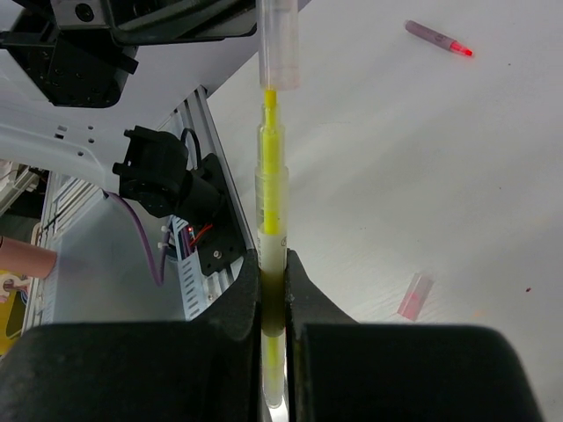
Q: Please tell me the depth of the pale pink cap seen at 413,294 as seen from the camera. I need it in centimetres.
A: 29.5 centimetres.
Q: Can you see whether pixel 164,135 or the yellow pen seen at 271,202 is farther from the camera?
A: Pixel 164,135.
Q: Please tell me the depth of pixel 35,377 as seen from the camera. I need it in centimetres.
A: 3.2 centimetres.
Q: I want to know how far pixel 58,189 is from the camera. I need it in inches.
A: 36.8 inches.
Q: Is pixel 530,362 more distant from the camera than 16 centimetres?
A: Yes.
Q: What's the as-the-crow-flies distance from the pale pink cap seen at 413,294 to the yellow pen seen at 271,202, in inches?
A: 9.3 inches.
